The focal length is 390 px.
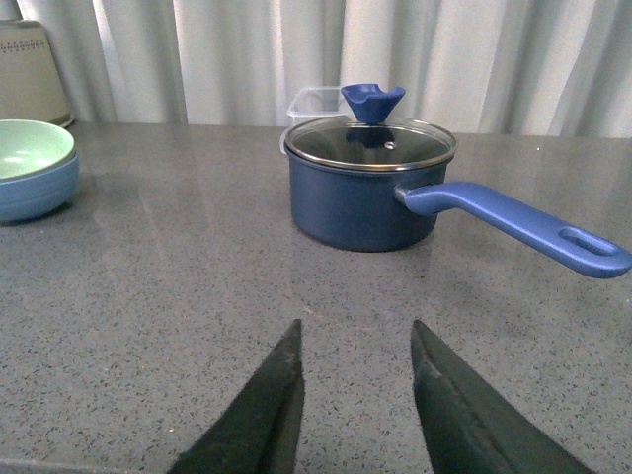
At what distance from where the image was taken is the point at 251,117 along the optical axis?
2.660ft

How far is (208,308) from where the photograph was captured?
31.3cm

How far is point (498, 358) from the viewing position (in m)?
0.27

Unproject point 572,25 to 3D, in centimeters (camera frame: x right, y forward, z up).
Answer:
(42.6, 64.8, 36.1)

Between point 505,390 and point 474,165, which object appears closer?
point 505,390

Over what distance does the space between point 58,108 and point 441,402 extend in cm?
90.6

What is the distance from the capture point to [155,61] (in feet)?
2.46

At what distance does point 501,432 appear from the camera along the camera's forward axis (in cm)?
6.4

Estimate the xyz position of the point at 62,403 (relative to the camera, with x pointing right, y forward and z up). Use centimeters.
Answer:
(-15.5, 23.8, -9.9)

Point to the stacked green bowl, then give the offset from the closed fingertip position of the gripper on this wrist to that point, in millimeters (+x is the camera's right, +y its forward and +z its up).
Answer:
(30, 145), offset (-365, 384, 142)

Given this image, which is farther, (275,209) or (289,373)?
(275,209)

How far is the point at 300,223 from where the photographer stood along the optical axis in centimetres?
41.0

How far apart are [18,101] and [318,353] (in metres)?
0.70

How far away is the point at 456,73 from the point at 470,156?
0.589 feet

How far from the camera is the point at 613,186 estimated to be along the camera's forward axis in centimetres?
53.3

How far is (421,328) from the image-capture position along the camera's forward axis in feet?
0.31

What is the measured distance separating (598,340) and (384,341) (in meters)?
0.16

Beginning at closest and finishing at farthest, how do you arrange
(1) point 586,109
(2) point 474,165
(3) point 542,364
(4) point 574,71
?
1. (3) point 542,364
2. (2) point 474,165
3. (4) point 574,71
4. (1) point 586,109
